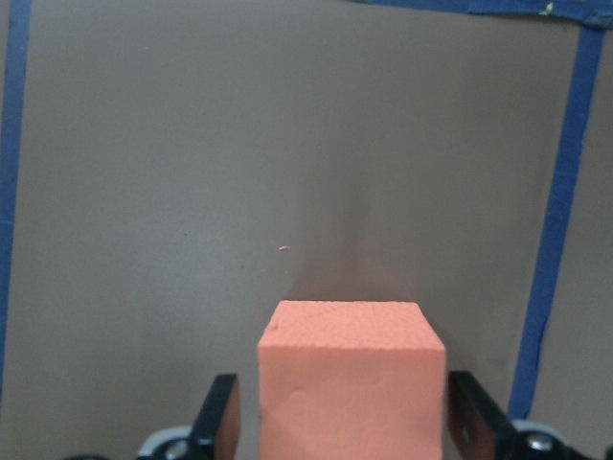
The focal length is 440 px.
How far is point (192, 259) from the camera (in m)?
0.20
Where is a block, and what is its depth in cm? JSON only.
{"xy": [351, 371], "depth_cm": 13.5}
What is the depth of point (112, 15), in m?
0.19
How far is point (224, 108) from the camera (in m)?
0.19
